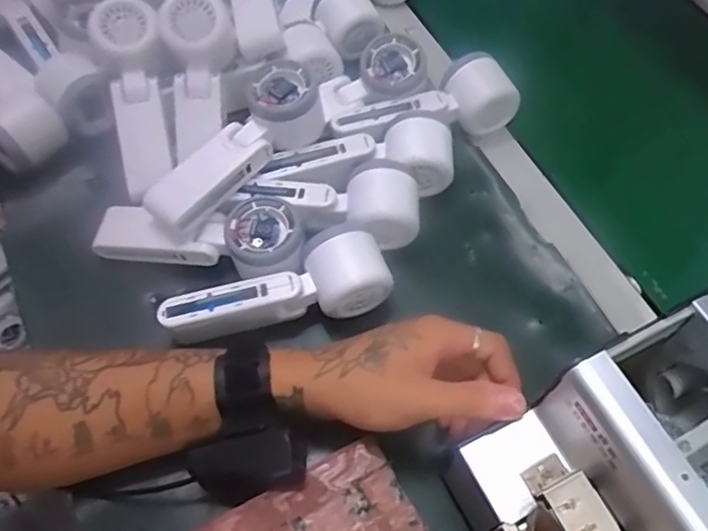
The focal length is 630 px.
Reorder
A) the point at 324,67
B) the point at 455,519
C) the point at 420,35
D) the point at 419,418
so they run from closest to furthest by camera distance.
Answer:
the point at 419,418
the point at 455,519
the point at 324,67
the point at 420,35

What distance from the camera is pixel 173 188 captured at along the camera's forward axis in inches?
18.55

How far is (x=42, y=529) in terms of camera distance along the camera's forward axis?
0.53 m

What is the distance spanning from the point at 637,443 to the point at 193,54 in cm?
41.7

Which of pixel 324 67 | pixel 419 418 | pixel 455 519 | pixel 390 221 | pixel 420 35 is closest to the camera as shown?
pixel 419 418

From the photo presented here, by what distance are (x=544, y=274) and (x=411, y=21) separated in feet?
1.01

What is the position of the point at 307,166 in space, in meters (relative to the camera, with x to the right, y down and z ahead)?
(-0.037, -0.080, 0.512)

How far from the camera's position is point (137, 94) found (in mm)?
522

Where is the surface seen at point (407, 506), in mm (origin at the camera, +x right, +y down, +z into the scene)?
(33, 147, 385)

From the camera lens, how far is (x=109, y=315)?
1.849ft

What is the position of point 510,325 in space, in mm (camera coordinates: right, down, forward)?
(124, 47, 496)

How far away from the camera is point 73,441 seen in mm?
385

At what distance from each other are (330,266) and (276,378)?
99mm

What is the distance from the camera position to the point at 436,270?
1.680ft

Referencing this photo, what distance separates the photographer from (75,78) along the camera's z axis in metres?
0.54

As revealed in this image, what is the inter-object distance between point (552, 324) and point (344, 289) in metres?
0.17

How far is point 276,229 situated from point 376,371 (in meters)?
0.14

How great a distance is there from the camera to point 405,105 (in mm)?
540

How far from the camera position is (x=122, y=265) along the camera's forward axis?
21.58 inches

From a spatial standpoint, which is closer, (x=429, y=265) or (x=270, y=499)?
(x=270, y=499)

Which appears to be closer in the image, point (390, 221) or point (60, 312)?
point (390, 221)

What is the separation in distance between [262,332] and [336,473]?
127mm
